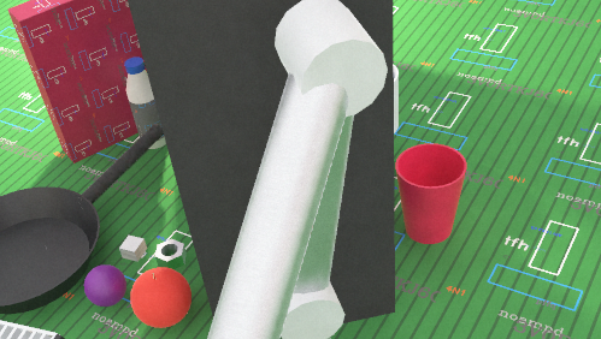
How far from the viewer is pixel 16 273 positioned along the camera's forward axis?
3.470 ft

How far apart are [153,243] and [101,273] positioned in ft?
0.419

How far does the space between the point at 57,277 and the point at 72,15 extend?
1.293ft

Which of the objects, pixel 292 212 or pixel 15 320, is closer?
pixel 292 212

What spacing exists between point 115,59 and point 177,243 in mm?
343

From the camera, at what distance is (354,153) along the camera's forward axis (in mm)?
774

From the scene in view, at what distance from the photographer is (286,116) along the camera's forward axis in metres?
0.573

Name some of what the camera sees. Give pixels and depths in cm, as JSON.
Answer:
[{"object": "block", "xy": [133, 248], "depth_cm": 105.3}, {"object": "ball", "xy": [105, 285], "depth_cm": 96.4}, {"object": "cup", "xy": [430, 202], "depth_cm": 97.3}]

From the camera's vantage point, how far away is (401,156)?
100.7 centimetres

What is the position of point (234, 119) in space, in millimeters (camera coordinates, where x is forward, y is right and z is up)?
(716, -63, 48)

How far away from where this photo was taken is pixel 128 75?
1188 millimetres

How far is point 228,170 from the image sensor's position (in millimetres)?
752

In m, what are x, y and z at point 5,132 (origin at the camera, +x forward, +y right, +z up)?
(1.341, -0.538, 0.068)

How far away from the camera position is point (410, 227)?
103.2 centimetres

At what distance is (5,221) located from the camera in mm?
1134

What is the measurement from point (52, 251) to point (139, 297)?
23.4cm
